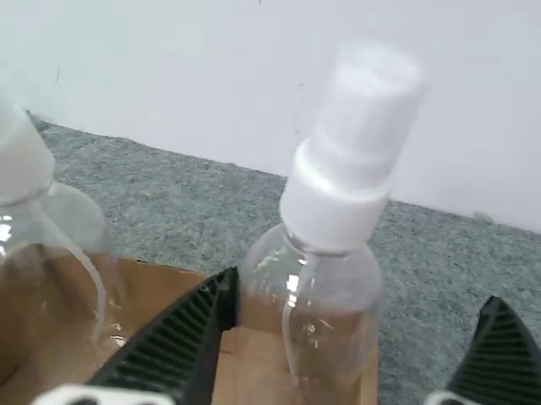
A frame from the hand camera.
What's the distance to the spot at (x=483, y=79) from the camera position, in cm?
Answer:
around 22.1 cm
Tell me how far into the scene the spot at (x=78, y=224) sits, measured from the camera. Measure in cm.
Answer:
around 12.1 cm
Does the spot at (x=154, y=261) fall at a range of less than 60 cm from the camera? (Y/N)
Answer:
Y
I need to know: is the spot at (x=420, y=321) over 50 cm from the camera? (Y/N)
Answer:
N
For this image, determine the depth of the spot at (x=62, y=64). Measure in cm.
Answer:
around 32.8 cm
